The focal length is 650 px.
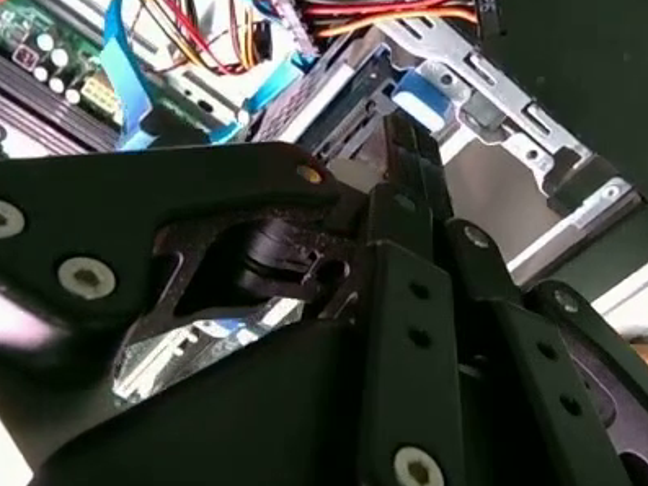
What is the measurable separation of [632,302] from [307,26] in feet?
1.15

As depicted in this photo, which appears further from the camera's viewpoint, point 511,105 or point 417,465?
point 511,105

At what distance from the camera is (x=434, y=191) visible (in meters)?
0.14

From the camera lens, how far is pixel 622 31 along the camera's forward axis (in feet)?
0.50

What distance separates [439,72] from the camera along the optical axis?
17.6 cm

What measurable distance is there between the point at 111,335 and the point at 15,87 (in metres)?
0.31

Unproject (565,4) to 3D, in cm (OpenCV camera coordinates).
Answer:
(5.8, -5.8, 15.0)

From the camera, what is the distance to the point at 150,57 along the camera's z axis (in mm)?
338

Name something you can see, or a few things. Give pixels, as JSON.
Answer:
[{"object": "ribbon cable", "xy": [116, 18]}]

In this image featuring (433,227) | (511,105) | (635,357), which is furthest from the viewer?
(511,105)

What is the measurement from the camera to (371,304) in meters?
0.09

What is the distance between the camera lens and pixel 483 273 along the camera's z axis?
118mm

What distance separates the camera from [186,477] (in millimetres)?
63

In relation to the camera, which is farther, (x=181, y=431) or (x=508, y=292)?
(x=508, y=292)

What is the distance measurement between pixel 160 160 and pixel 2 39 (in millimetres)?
286

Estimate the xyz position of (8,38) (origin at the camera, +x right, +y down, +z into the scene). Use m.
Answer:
(-0.160, -0.104, 0.330)

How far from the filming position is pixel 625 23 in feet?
0.49

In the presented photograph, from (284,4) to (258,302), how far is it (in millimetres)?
78
